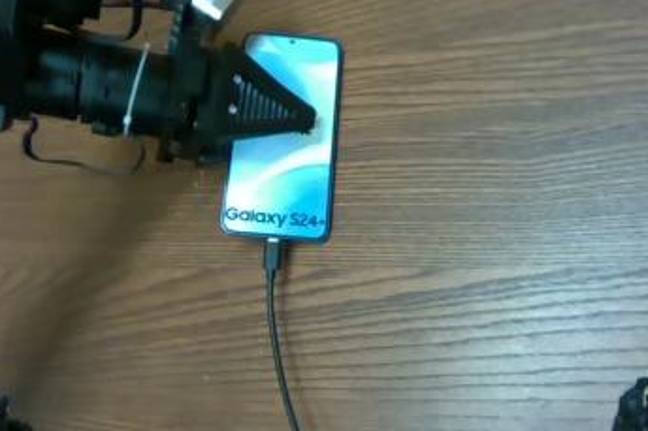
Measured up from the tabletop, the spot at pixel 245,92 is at 7.8cm.
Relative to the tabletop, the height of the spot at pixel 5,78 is 18.6cm.
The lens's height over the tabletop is 39.1cm.
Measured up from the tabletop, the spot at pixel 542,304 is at 0.0cm.
